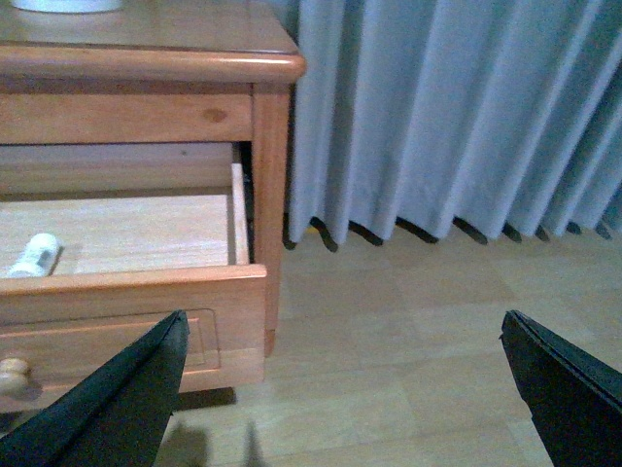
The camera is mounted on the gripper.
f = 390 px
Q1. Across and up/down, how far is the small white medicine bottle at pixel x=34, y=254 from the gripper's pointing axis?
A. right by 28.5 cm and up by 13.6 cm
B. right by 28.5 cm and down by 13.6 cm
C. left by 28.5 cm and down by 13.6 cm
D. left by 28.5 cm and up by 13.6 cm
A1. C. left by 28.5 cm and down by 13.6 cm

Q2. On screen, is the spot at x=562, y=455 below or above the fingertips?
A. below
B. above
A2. A. below

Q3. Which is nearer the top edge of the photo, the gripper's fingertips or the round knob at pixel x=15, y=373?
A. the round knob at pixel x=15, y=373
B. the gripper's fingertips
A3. B. the gripper's fingertips

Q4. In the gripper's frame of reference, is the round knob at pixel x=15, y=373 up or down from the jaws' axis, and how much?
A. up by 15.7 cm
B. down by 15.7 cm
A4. B. down by 15.7 cm

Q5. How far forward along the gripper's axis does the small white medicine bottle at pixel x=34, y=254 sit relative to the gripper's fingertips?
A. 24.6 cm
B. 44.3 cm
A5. A. 24.6 cm

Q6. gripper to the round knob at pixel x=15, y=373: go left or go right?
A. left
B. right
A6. A. left

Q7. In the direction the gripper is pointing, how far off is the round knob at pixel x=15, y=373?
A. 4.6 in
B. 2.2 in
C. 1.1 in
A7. A. 4.6 in

